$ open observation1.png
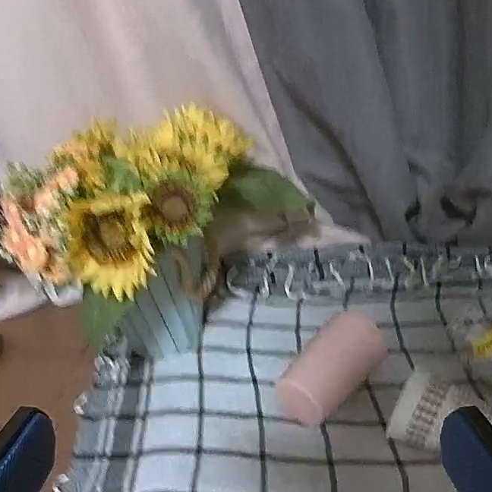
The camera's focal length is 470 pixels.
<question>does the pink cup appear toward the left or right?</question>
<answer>right</answer>
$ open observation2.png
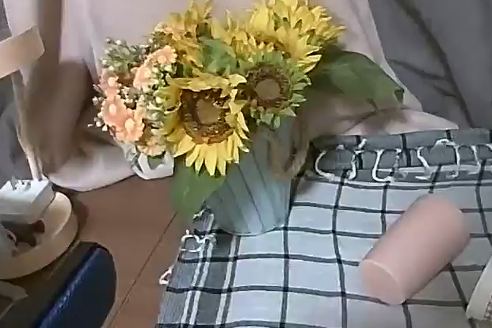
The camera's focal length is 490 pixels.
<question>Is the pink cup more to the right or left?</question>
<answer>right</answer>
